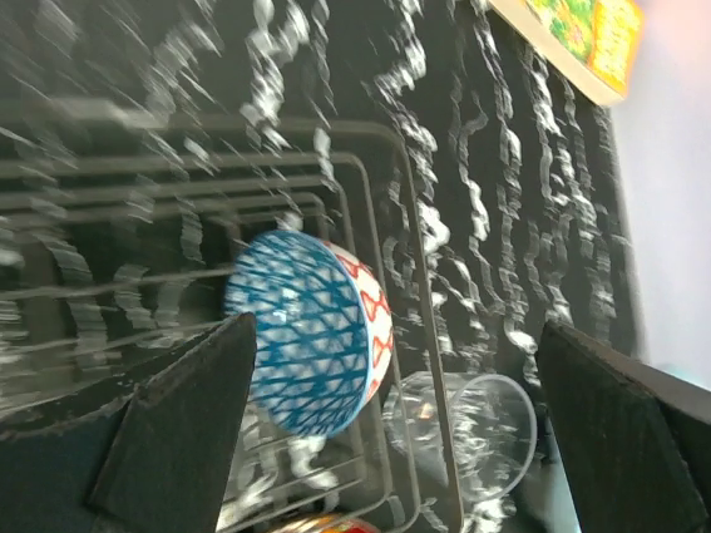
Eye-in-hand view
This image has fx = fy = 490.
Question: Would nudging the camera rightward bring the dish rack at <119, 238> closer to the middle of the view?
Answer: no

Question: To push the dish rack at <119, 238> aside, should the gripper travel along the left or right part of the frame?
Answer: left

